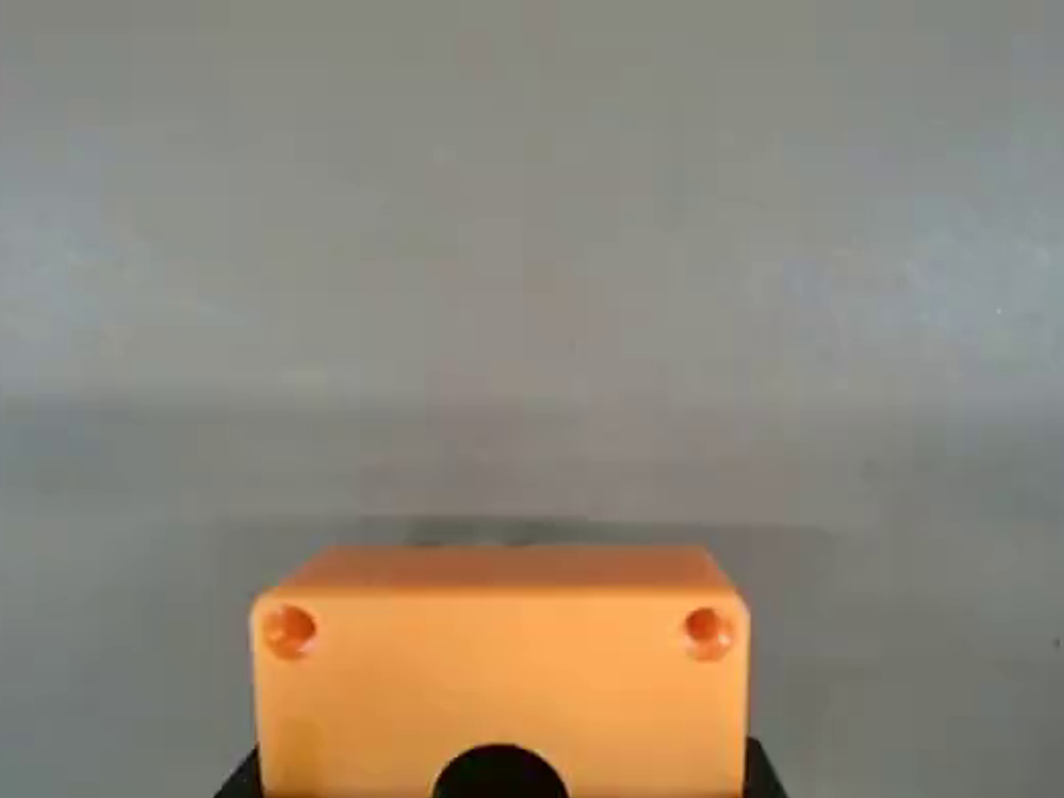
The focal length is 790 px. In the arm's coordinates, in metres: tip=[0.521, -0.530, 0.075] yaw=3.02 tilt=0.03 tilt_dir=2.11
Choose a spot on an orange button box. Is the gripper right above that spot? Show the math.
Orange button box: at (499, 731)
Where the gripper would land: (517, 755)
Gap right in the image ≈ 0.000 m
Gap up in the image ≈ 0.020 m
Image right, in the arm's axes = (cos(yaw), sin(yaw)) = (cos(3.02), sin(3.02)) = (-0.993, 0.121)
Image up, in the arm's axes = (-sin(yaw), cos(yaw)) = (-0.121, -0.993)
Move = gap right × image right + gap up × image up = 0.000 × (-0.993, 0.121) + 0.020 × (-0.121, -0.993) = (-0.002, -0.020) m
New position = tip + move = (0.521, -0.530) + (-0.002, -0.020) = (0.519, -0.550) m
Length of the move = √((-0.002)² + (-0.020)²) = 0.02010 m
Lined up (within 0.02 m)? 0.02010 ≥ 0.02, so no
